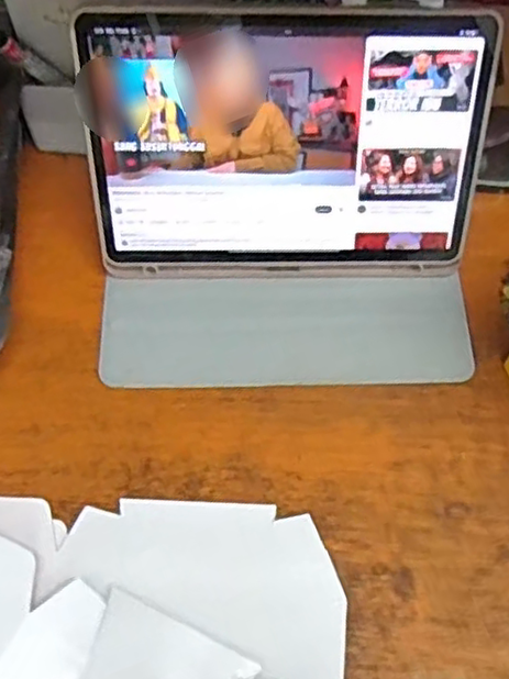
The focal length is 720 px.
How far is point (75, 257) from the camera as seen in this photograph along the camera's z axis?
0.601 metres

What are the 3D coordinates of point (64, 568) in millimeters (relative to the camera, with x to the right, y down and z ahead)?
(-123, 149, 466)

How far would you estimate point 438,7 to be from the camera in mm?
472

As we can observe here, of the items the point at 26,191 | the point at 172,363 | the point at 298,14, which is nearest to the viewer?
the point at 298,14

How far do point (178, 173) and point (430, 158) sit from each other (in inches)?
7.28

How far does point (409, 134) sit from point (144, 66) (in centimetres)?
19.1

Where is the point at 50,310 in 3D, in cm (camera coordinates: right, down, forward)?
(-16.0, -2.2, 57.5)

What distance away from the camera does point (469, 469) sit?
512 millimetres

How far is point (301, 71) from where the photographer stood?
0.500m

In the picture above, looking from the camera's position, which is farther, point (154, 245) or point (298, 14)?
point (154, 245)

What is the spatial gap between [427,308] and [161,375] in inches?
8.28

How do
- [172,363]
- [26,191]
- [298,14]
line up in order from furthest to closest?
[26,191] → [172,363] → [298,14]

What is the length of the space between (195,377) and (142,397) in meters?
0.042

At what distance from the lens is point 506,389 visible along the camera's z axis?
1.777 ft

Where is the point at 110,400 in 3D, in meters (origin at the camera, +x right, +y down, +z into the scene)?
(-0.106, 0.045, 0.538)

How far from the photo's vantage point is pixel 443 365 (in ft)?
1.785

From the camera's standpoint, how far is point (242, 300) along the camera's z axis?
55.2 cm

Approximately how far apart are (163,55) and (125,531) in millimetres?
319

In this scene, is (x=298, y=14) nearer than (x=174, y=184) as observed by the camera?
Yes

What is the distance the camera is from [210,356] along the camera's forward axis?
54.4cm

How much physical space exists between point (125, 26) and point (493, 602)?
44.9 centimetres

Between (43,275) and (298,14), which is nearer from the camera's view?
(298,14)

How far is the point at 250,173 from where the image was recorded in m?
0.539
